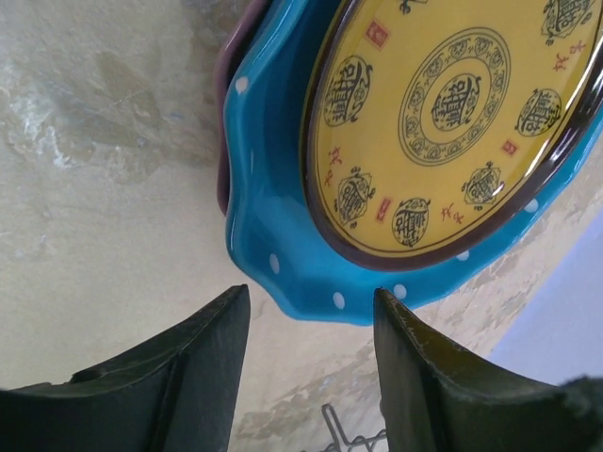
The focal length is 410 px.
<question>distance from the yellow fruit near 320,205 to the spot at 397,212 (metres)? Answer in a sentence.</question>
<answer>I don't see a yellow fruit.</answer>
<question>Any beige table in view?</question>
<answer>yes</answer>
